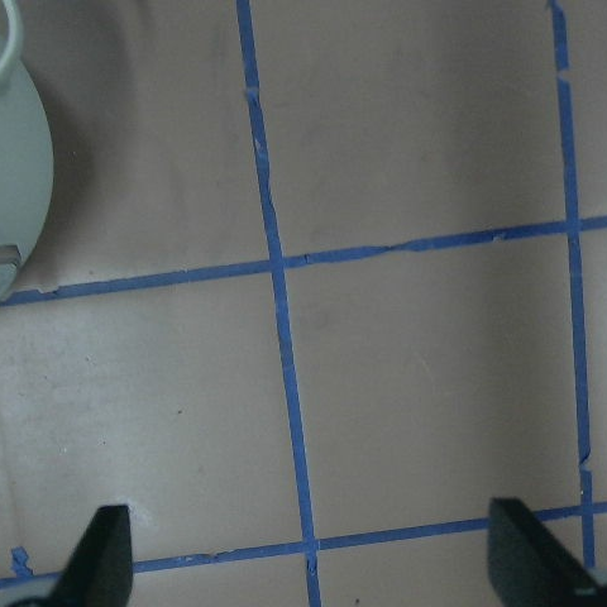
How far ahead along the tool axis is the pot seen at 13,165 from the TCP?
Answer:
8.5 inches
In the wrist cam view, is the pot seen at 13,165 up or down from where the gripper points, and by how much?
Answer:
4.9 inches up
What lateral correction lines the TCP up with the pot seen at 13,165?
Answer:
6.6 inches left
